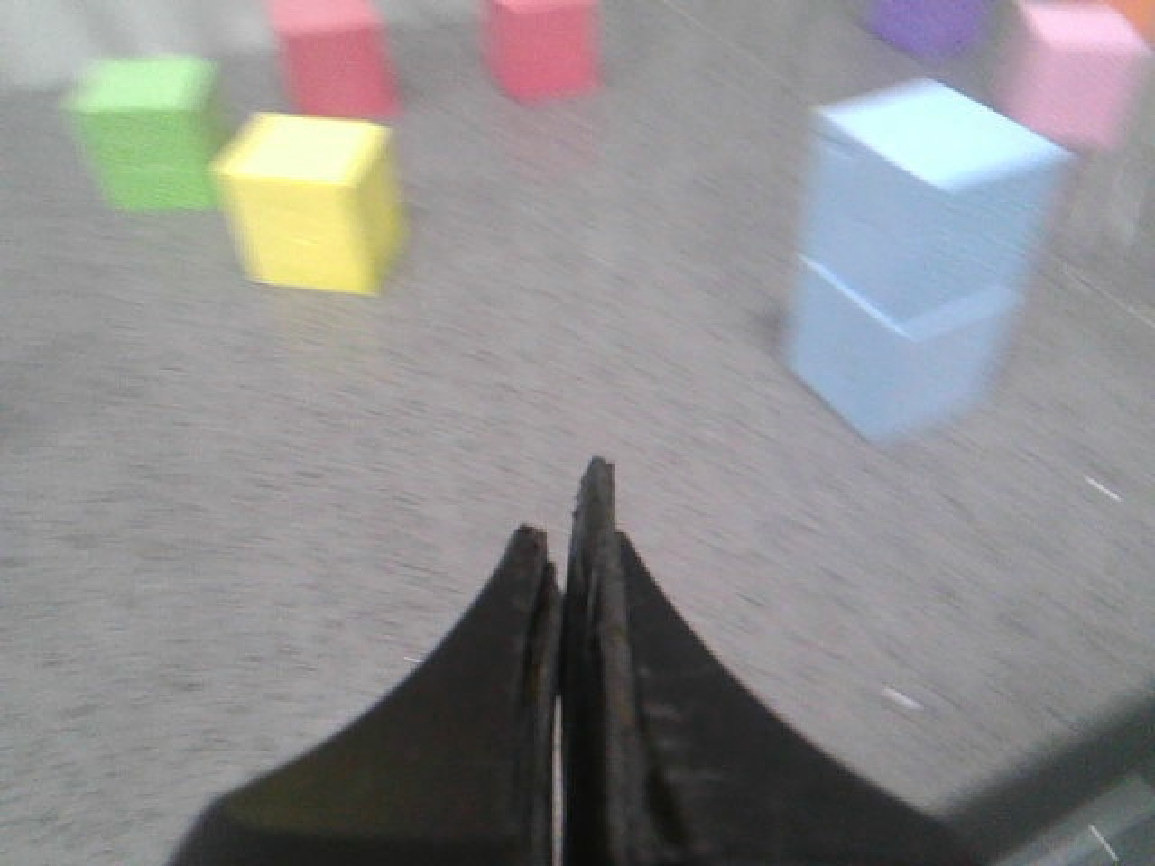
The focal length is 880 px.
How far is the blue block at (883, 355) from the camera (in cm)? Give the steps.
Actual size ≈ 8.7 cm
Edges: (787, 343), (994, 370)
Size in pixels = √((994 − 787)² + (370 − 343)²) = 209 px
Distance = focal length × actual size ÷ size in pixels = 880 × 8.7 ÷ 209 = 36.6 cm
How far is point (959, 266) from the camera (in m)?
0.326
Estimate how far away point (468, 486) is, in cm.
35.4
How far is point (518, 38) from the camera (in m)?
0.575
